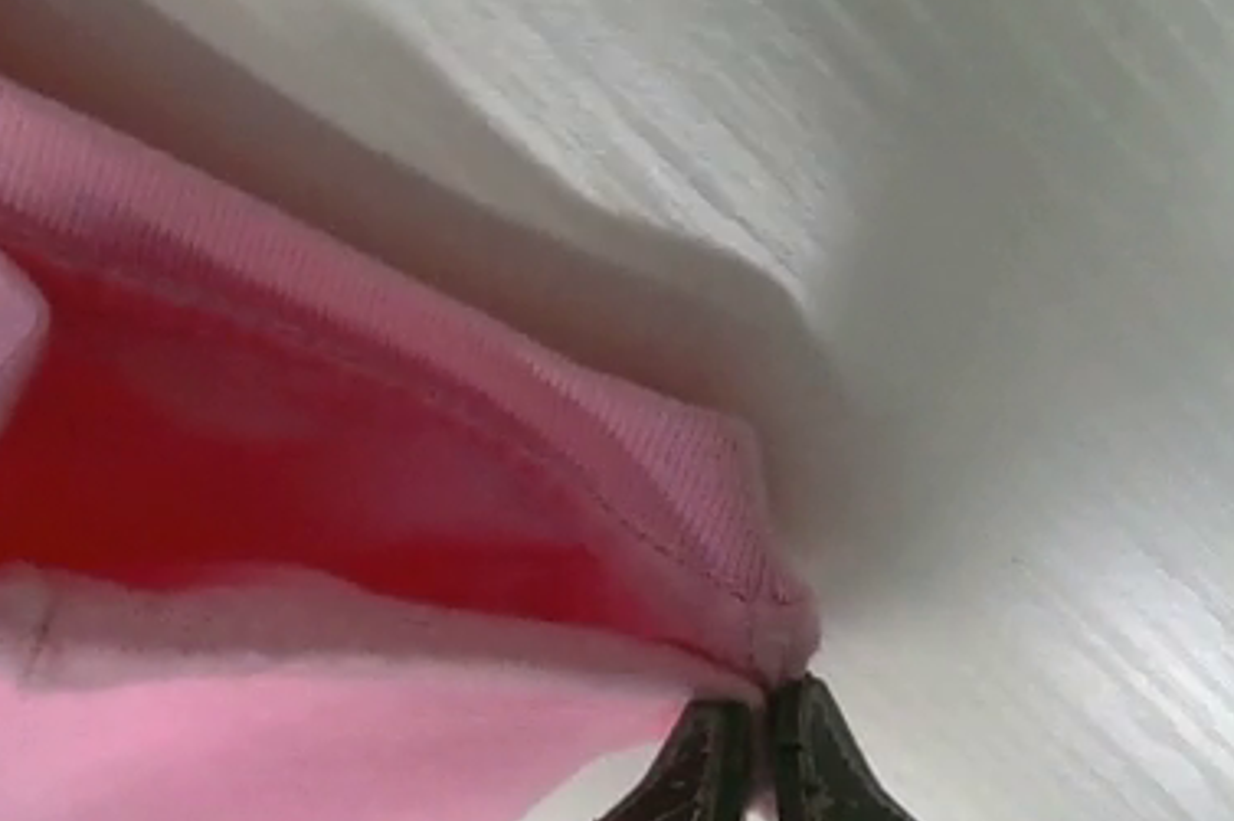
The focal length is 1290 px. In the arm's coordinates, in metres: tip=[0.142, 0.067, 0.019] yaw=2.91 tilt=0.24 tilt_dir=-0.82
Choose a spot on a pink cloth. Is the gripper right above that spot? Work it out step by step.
Pink cloth: at (201, 564)
Going straight down, the gripper lands at: (791, 625)
Offset right in the image: about -0.065 m
Offset up in the image: about 0.013 m
Image right, in the arm's axes = (cos(yaw), sin(yaw)) = (cos(2.91), sin(2.91)) = (-0.973, 0.230)
Image up, in the arm's axes = (-sin(yaw), cos(yaw)) = (-0.230, -0.973)
Move = offset right * image right + offset up * image up = -0.065 * (-0.973, 0.230) + 0.013 * (-0.230, -0.973) = (0.060, -0.028) m
Goal = tip + move = (0.142, 0.067) + (0.060, -0.028) = (0.202, 0.039) m
Length of the move = sqrt(0.060^2 + (-0.028)^2) = 0.066 m
Lined up (within 0.02 m)? 0.066 >= 0.02, so no
